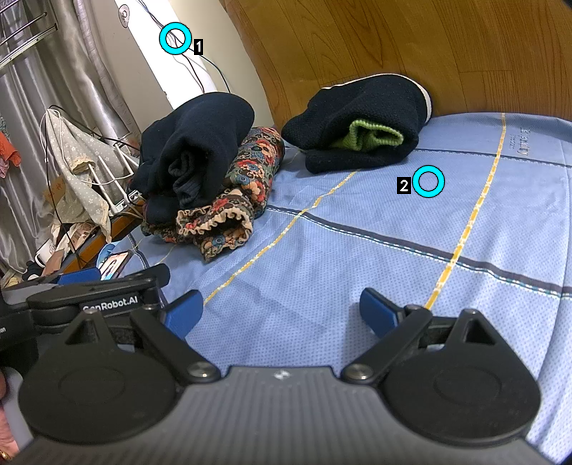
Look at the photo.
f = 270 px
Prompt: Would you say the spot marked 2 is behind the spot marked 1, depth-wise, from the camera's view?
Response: No.

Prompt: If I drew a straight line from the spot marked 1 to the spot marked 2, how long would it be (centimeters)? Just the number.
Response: 75.8

